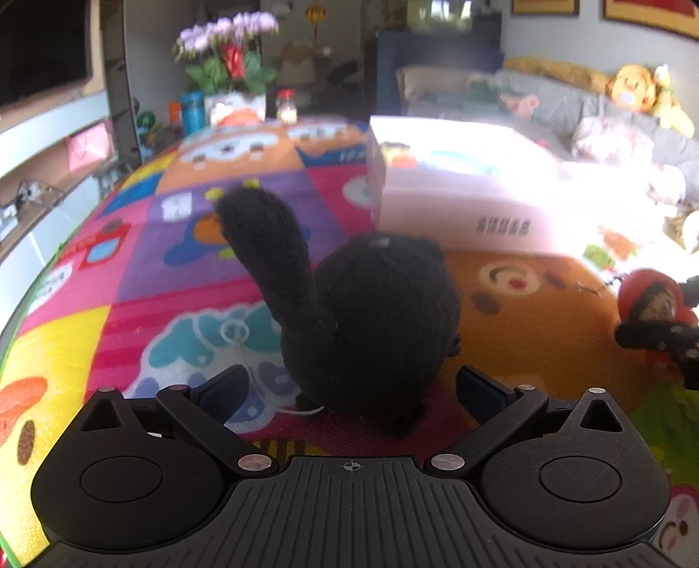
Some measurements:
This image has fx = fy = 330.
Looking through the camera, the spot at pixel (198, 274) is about 22.5 cm away.
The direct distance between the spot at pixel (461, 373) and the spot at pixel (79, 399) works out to 20.1 cm.
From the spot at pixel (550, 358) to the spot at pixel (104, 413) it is 21.4 cm.
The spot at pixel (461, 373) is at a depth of 12.5 cm.
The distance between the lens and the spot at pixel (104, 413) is 7.2 cm.
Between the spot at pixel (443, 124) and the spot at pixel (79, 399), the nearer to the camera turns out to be the spot at pixel (79, 399).
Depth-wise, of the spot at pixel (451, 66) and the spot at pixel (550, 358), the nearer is the spot at pixel (550, 358).
